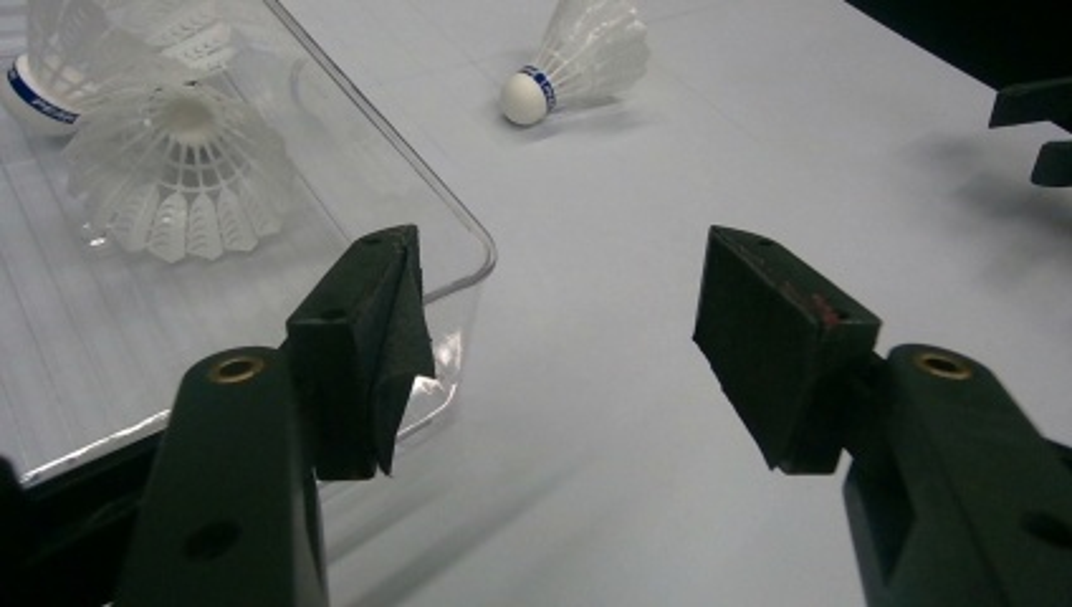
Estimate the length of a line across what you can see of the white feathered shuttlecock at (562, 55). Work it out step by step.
Real size ≈ 7.2 cm
Opposite edges: (513, 73), (644, 28)
Size in the image = sqrt((644 - 513)^2 + (73 - 28)^2) = 139 px
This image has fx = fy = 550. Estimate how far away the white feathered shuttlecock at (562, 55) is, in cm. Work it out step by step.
Depth = focal length * real size / size in the image = 550 * 7.2 / 139 = 28.5 cm
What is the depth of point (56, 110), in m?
0.200
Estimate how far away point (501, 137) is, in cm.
28.2
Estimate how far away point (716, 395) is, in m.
0.215
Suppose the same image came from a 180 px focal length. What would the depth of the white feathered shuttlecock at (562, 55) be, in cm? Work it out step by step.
Depth = focal length * real size / size in the image = 180 * 7.2 / 139 = 9.3 cm
